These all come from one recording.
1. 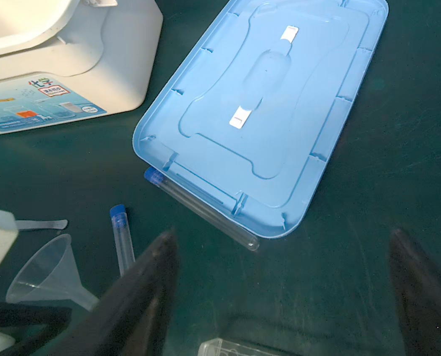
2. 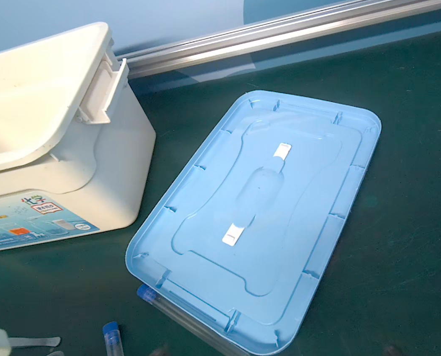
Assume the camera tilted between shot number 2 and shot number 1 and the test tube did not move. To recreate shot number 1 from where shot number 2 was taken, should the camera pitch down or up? Down.
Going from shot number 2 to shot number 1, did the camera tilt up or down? Down.
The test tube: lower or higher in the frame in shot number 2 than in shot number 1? Lower.
